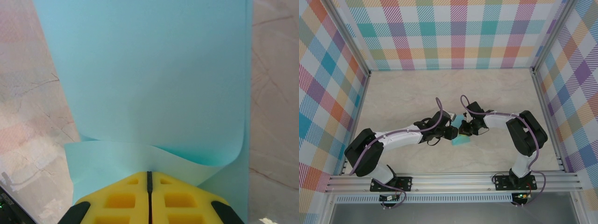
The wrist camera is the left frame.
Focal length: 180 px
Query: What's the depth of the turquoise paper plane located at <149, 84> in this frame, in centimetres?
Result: Around 7.4cm.
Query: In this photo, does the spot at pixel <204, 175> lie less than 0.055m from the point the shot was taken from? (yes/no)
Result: no
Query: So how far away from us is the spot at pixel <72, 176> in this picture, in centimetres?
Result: It's 14.0cm away.
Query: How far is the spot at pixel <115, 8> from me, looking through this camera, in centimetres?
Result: Roughly 6.9cm from the viewpoint.
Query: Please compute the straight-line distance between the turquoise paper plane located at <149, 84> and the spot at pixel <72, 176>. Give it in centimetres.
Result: Around 10.6cm, point to point.
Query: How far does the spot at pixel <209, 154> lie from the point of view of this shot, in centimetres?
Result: 7.0cm.
